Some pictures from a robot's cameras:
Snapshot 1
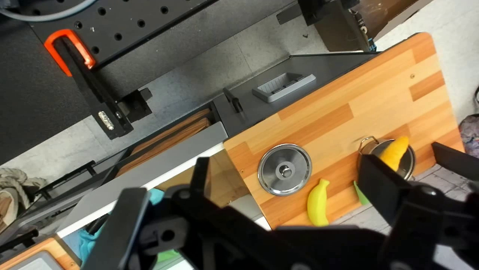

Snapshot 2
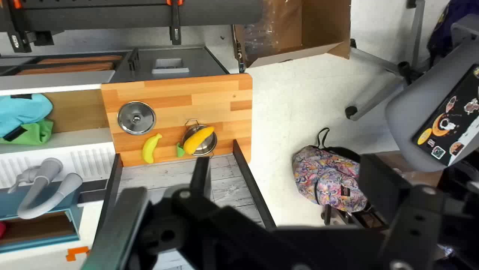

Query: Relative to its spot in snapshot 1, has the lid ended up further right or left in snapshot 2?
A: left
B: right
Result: A: left
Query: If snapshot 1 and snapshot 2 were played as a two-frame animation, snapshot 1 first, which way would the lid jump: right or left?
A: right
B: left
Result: B: left
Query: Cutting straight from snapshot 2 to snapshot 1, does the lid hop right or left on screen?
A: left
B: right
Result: B: right
